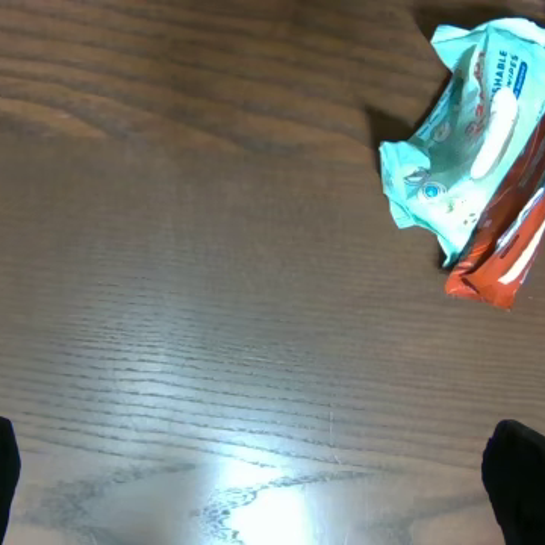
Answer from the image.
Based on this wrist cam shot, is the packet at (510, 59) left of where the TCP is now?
no
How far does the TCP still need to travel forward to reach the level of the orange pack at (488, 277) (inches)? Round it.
6
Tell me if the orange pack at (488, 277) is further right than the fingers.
yes
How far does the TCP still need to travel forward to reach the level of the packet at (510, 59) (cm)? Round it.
18
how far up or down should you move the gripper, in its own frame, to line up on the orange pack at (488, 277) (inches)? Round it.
2 down
